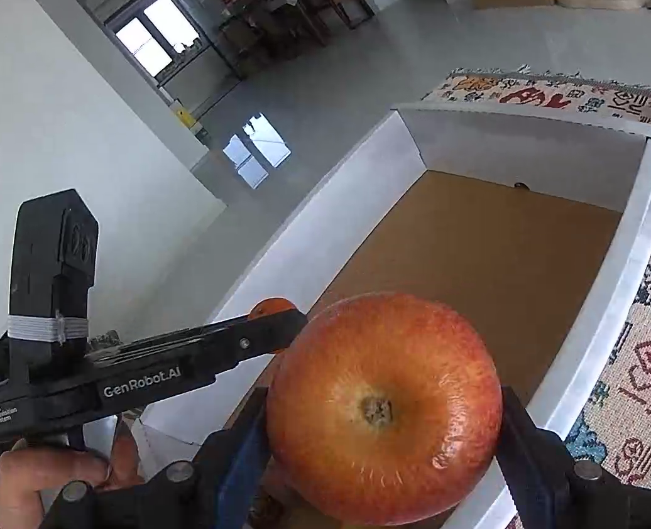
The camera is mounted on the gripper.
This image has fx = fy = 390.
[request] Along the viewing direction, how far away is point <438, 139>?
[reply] 418 mm
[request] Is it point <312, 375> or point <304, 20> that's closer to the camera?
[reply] point <312, 375>
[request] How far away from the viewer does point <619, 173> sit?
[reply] 257 mm
